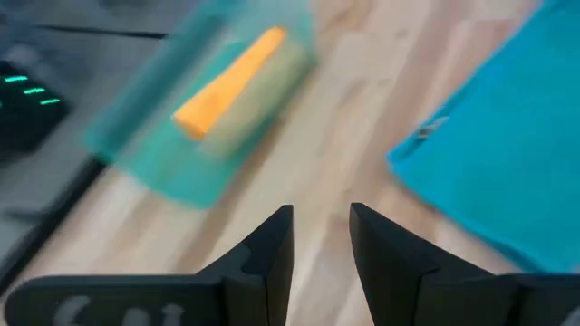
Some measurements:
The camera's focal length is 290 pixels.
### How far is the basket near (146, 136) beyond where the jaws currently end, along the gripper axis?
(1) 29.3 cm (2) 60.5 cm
(1) 29.3 cm

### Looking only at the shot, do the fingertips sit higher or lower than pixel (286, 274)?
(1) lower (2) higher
(2) higher

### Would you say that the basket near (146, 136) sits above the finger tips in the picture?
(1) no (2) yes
(2) yes

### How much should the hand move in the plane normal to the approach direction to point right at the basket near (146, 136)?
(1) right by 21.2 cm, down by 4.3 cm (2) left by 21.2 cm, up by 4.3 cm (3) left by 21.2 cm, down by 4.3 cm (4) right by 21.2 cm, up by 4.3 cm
(3) left by 21.2 cm, down by 4.3 cm

